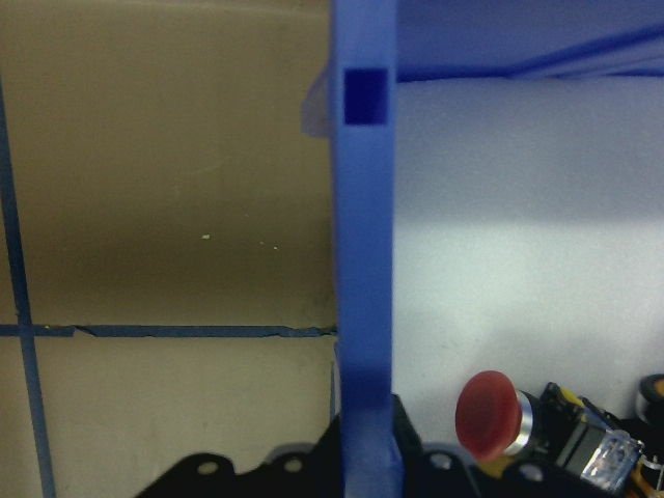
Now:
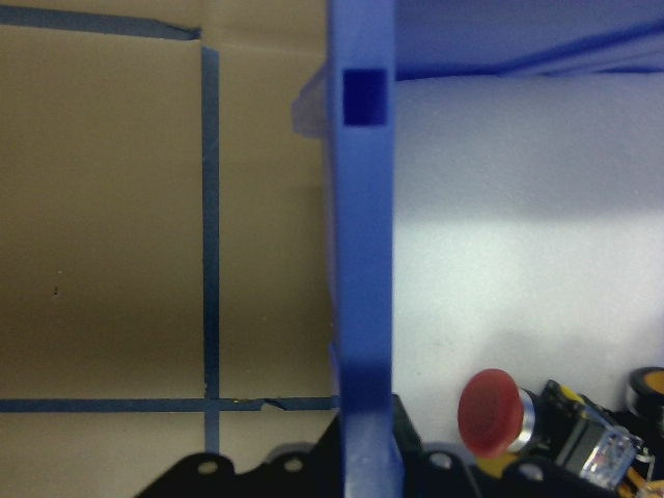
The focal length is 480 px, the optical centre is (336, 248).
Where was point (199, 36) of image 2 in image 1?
out of view
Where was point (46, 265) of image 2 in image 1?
out of view
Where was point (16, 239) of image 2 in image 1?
out of view
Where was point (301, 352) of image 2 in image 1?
[109, 280]
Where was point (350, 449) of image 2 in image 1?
moved
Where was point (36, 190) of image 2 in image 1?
out of view
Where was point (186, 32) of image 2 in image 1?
out of view
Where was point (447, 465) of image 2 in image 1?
on the gripper
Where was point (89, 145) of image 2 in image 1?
out of view
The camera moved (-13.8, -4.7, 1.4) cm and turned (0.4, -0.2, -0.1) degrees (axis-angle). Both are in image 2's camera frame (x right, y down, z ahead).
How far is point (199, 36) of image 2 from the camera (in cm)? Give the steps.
Match in image 1: out of view, so can't triangulate
Estimated depth ≈ 27.6 cm
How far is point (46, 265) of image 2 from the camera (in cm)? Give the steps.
Match in image 1: out of view, so can't triangulate
Estimated depth ≈ 29.7 cm
